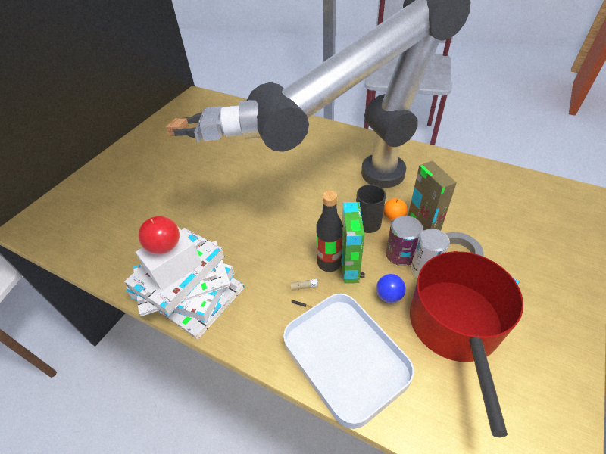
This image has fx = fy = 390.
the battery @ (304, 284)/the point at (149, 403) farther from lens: The point at (149, 403).
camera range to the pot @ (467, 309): 865 mm.
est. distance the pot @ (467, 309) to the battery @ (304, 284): 371 mm.
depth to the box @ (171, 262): 806 mm.
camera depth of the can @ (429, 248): 839 mm.
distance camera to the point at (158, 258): 799 mm.
